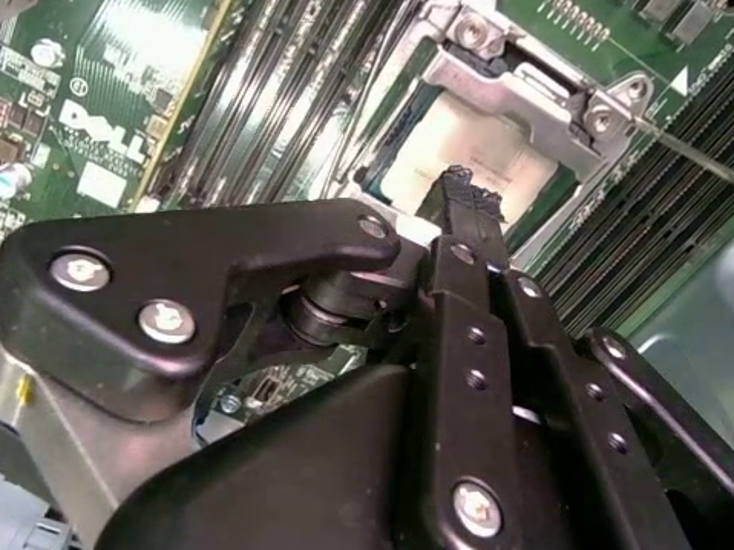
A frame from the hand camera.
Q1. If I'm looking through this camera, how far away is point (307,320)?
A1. 0.111 m

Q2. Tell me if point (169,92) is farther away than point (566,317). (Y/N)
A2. N

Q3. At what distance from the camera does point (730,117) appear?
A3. 0.169 m

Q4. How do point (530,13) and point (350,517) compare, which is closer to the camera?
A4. point (350,517)

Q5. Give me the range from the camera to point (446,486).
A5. 0.063 m

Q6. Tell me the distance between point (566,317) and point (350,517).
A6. 0.168 m

